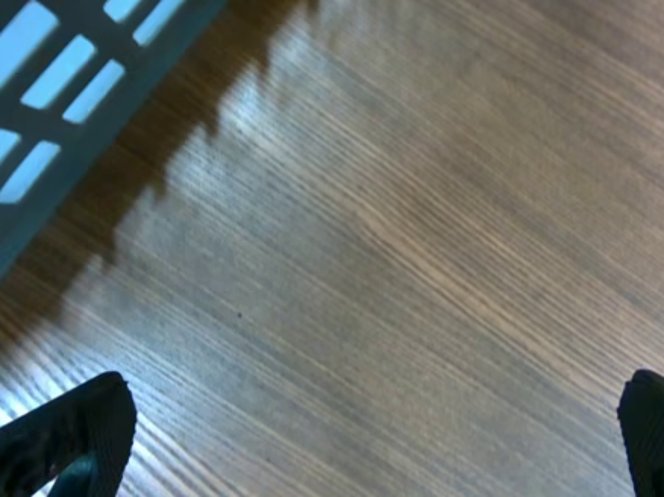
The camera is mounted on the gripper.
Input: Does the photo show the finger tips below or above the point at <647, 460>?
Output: The finger tips appear above the point at <647, 460> in the photo.
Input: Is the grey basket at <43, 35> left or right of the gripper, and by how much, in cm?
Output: The sideways correction needed to align the end effector with the grey basket at <43, 35> is 9.4 cm to the left.
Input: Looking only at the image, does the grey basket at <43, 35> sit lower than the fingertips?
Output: No.
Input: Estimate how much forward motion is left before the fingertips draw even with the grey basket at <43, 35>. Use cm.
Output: The along-axis distance from the fingertips to the grey basket at <43, 35> works out to 7.5 cm.
